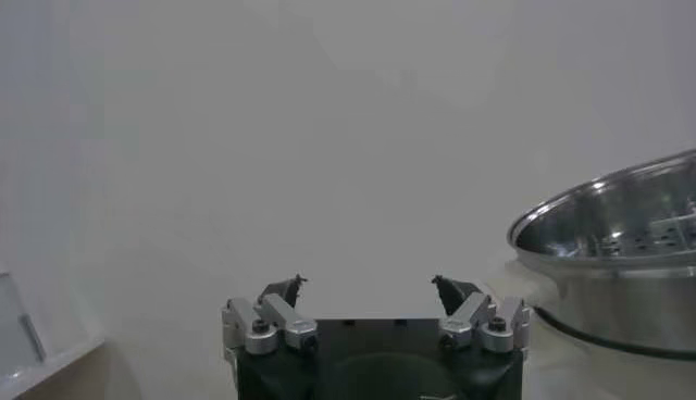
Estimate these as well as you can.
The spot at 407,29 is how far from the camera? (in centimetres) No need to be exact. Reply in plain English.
From where the picture was taken, the spot at 407,29 is about 60 centimetres away.
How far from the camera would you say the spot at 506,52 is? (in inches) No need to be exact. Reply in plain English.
The z-distance from the camera to the spot at 506,52 is 24 inches.
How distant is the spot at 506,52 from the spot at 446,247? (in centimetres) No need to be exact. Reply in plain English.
The spot at 506,52 lies at a distance from the spot at 446,247 of about 35 centimetres.
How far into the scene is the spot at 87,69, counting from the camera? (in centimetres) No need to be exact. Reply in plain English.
Relative to the camera, the spot at 87,69 sits at a depth of 58 centimetres.
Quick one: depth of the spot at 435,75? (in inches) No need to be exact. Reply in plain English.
Measured from the camera, the spot at 435,75 is 24 inches away.
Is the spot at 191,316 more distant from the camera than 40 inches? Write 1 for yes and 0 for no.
0
